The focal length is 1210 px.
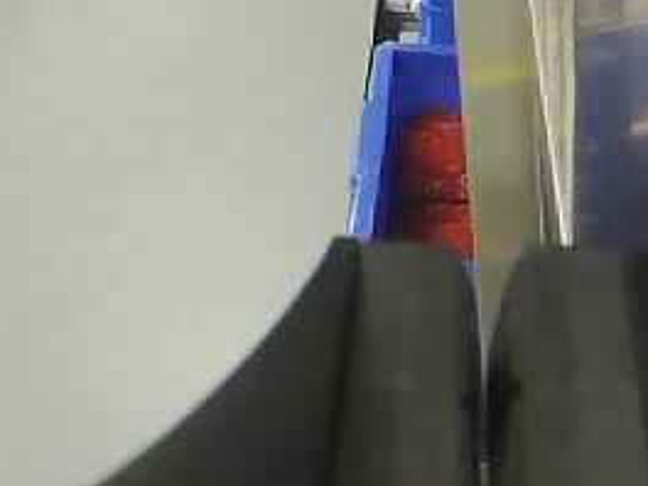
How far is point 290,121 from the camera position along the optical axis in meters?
2.019

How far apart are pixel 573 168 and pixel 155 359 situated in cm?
123.3

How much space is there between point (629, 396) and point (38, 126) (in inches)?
81.32

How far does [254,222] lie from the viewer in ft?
5.876

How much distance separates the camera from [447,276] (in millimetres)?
109

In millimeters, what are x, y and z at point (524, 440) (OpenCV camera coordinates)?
(14, 14, 89)

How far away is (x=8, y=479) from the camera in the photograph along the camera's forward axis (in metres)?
1.449

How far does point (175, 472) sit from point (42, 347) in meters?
1.576

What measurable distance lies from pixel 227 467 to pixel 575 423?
25 mm

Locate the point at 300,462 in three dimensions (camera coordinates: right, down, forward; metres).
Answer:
(-0.001, 0.015, 0.086)

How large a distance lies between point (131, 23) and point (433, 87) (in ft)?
4.645

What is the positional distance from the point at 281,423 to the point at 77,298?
5.367ft

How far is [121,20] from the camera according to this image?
2.411 metres

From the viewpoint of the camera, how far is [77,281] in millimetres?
1724

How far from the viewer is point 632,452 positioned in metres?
0.085

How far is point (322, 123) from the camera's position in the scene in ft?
6.567

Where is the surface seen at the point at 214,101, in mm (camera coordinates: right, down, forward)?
(-188, -242, 2101)

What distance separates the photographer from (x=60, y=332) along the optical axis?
1639 mm
